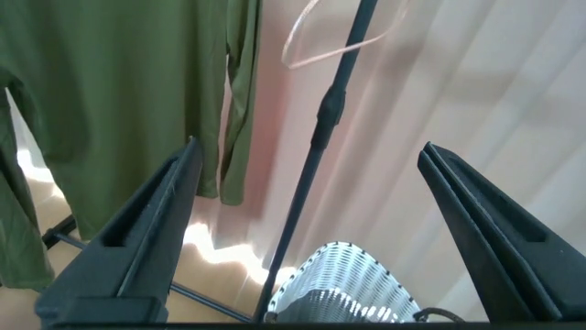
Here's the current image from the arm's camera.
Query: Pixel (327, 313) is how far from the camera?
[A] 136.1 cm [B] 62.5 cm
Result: [B] 62.5 cm
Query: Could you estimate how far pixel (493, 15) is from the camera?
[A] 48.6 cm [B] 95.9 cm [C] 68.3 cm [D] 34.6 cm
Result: [A] 48.6 cm
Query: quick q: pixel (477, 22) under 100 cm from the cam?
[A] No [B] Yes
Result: [B] Yes
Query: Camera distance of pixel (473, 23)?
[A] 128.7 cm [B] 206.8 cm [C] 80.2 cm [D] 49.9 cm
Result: [D] 49.9 cm
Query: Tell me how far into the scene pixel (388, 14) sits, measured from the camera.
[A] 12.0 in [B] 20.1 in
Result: [B] 20.1 in
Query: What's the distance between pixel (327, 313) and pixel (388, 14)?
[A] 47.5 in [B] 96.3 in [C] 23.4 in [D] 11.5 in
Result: [C] 23.4 in
